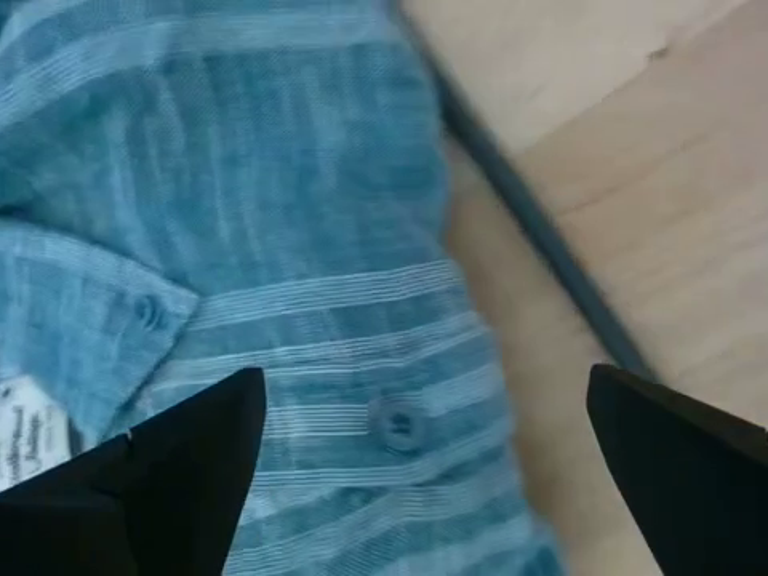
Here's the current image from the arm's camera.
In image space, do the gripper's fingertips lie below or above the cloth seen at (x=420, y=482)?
above
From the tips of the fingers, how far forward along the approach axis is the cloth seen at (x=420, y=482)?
about 1.0 centimetres
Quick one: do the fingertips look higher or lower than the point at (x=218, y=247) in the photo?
lower
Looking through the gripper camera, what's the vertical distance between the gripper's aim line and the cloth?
down: 3.5 centimetres
